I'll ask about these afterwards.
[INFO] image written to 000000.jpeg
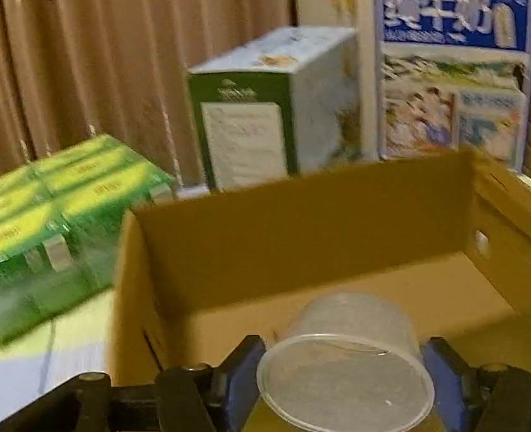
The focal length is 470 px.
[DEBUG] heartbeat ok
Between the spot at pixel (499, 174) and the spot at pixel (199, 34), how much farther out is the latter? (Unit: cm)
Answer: 94.8 cm
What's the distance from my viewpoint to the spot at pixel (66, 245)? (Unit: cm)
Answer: 46.3 cm
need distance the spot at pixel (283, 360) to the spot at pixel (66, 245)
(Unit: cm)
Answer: 39.4 cm
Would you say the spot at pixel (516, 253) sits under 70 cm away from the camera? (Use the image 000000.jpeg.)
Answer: yes
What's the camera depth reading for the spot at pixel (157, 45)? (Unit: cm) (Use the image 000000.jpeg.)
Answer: 133.2 cm
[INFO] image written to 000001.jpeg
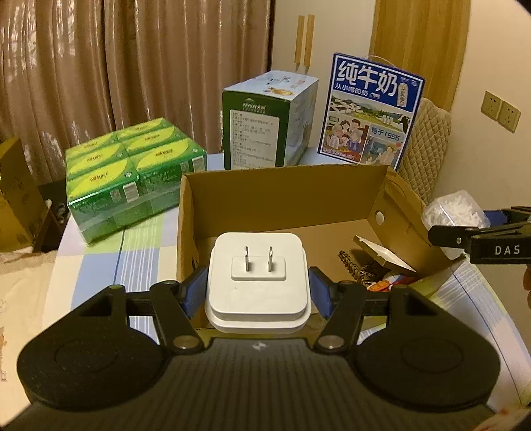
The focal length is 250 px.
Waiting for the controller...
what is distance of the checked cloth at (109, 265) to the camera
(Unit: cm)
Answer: 34.3 cm
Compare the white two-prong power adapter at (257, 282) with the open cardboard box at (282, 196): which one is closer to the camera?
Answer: the white two-prong power adapter
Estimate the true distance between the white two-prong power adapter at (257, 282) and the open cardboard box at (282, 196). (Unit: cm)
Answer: 25.3 cm
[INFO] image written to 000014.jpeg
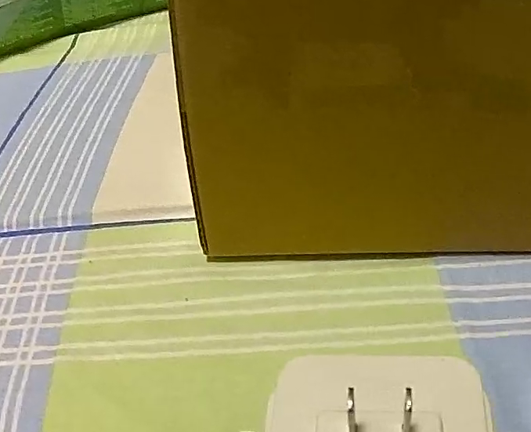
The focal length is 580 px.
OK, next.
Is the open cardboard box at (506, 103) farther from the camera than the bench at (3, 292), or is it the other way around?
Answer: the bench
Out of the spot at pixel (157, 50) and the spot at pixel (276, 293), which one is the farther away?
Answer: the spot at pixel (157, 50)
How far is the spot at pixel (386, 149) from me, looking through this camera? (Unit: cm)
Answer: 19.4 cm
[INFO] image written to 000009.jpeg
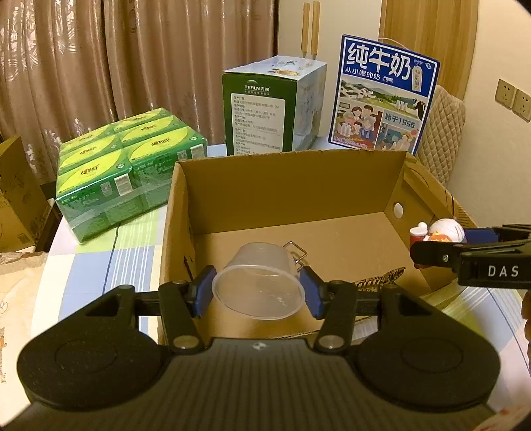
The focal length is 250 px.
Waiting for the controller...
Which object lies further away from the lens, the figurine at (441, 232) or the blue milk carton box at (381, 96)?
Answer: the blue milk carton box
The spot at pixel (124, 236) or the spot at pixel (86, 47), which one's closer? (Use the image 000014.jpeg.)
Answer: the spot at pixel (124, 236)
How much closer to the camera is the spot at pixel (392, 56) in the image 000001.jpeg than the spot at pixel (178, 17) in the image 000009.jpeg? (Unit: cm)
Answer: 36.7 cm
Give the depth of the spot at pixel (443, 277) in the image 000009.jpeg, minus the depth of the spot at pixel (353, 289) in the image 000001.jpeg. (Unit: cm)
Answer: 16.7 cm
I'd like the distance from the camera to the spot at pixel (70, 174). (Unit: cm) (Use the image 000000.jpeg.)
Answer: 57.0 cm
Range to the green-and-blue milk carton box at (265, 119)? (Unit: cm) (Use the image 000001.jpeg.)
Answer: 40.1 cm
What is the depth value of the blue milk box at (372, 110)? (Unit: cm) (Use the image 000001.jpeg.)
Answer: 51.6 cm
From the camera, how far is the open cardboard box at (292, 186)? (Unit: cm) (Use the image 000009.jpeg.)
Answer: 32.8 cm
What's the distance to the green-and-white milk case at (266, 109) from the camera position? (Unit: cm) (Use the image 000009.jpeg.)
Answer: 36.5 cm
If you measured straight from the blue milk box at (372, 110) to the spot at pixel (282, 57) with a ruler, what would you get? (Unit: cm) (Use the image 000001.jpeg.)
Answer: 73.1 cm
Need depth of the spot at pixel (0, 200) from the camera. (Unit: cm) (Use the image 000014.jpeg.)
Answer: 27.5 cm
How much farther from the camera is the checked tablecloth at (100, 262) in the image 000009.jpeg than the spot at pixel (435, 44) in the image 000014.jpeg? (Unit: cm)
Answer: 14.8 cm
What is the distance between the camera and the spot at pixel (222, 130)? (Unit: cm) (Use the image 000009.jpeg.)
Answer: 134.9 cm
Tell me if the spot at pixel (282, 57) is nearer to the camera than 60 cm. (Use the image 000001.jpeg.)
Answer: no
